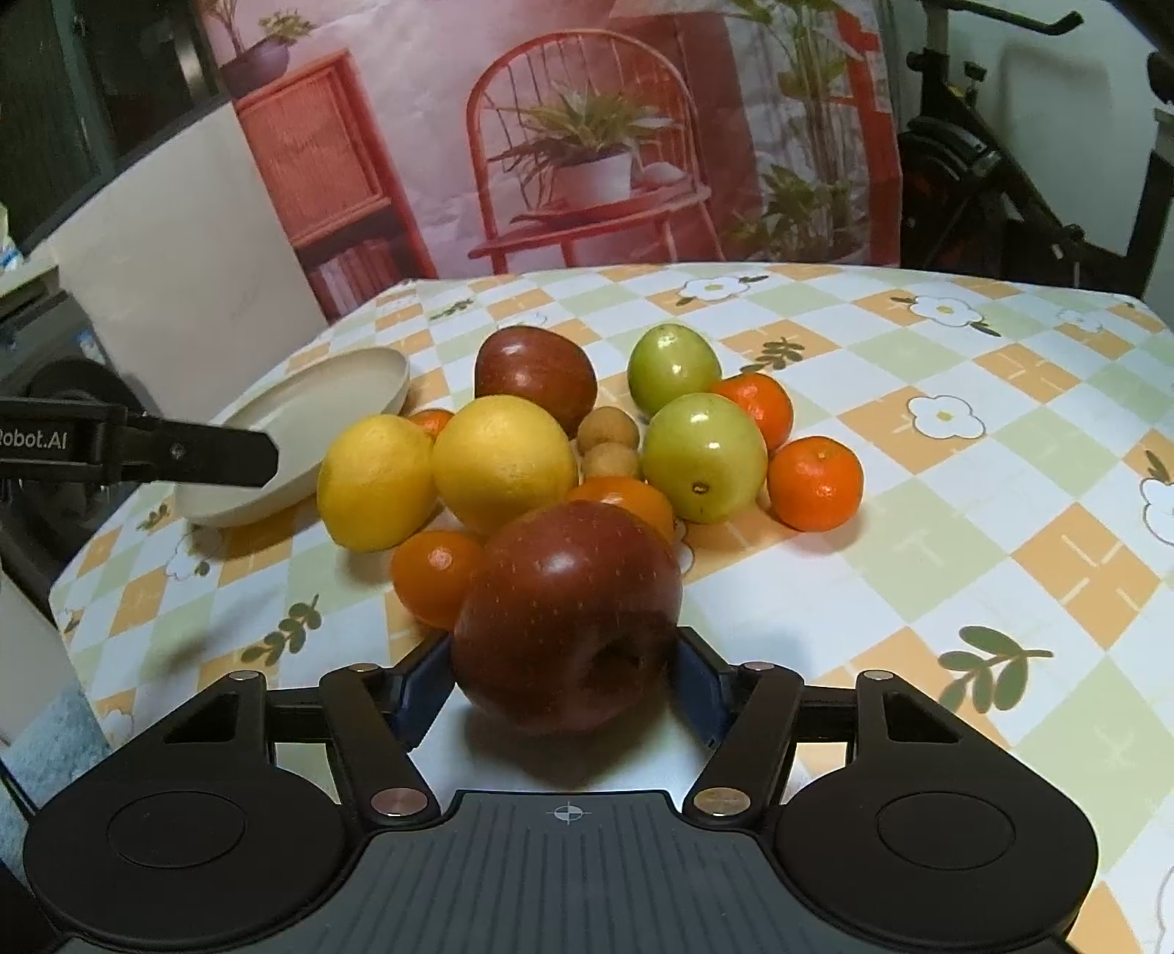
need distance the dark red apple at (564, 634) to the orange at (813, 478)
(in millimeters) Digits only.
115
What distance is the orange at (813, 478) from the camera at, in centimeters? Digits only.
17.9
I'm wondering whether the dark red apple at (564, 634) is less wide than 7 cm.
yes
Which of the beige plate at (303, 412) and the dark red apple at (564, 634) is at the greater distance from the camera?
beige plate
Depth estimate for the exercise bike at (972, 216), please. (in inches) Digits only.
32.0
